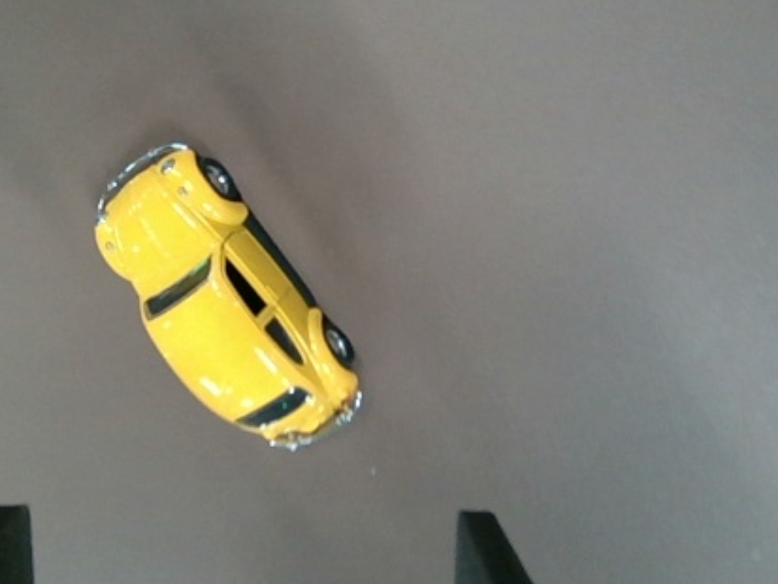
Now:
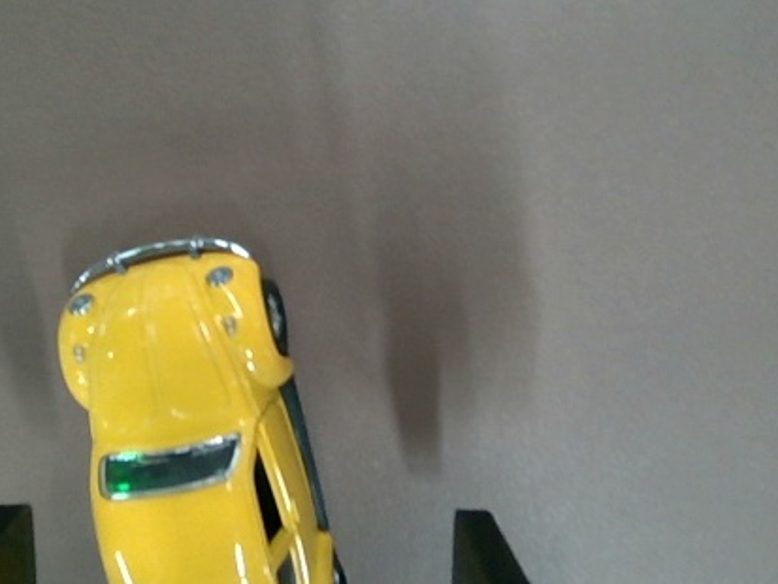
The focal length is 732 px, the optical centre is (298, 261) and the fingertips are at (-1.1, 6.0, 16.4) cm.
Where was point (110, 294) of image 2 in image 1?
[114, 205]
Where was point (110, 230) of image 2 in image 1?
[101, 147]
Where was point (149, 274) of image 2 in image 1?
[132, 184]
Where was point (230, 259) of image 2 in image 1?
[173, 153]
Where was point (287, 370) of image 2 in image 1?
[241, 210]
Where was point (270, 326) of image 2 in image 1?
[211, 185]
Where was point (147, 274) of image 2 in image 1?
[131, 185]
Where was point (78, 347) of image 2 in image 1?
[108, 243]
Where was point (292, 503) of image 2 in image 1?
[268, 288]
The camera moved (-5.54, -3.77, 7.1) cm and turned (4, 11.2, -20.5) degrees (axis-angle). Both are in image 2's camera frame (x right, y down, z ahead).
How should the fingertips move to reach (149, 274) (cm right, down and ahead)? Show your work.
In image 1: (132, 184)
Lens distortion: small
With the camera's turn undone = (132, 184) rotated by (-4, -11.2, 20.5) degrees = (9, 149)
Parallax in x = 9 - 149 = -140 px
Pixels from centre = 9 - 298 = -289 px
Depth = (focal length * move right - pixels from centre * move ahead) / parallax = (732 * (-5.54) - (-289) * 7.1) / (-140) = (-4055.28 - (-2051.9)) / (-140) = -2003.38 / (-140) = 14.3 cm
Right of the camera = (x - centre x) * depth / focal length = (149 - 298) * 14.3 / 732 = -2.9 cm
Down from the camera = (y - centre y) * depth / focal length = (274 - 261) * 14.3 / 732 = 0.3 cm
From the fingertips = (right, down, depth) - fingertips = (-2.9, 0.3, 14.3) - (-1.1, 6.0, 16.4) = (-1.8, -5.7, -2.1) cm
Between the fingers? no
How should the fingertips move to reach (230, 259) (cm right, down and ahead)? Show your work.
In image 1: (173, 153)
Lens distortion: small
With the camera's turn undone = (173, 153) rotated by (-4, -11.2, 20.5) degrees = (63, 136)
Parallax in x = 63 - 230 = -167 px
Pixels from centre = 63 - 298 = -235 px
Depth = (focal length * move right - pixels from centre * move ahead) / parallax = (732 * (-5.54) - (-235) * 7.1) / (-167) = (-4055.28 - (-1668.5)) / (-167) = -2386.78 / (-167) = 14.3 cm
Right of the camera = (x - centre x) * depth / focal length = (230 - 298) * 14.3 / 732 = -1.3 cm
Down from the camera = (y - centre y) * depth / focal length = (259 - 261) * 14.3 / 732 = 0.0 cm
From the fingertips = (right, down, depth) - fingertips = (-1.3, 0.0, 14.3) - (-1.1, 6.0, 16.4) = (-0.2, -6.0, -2.1) cm
Between the fingers? no
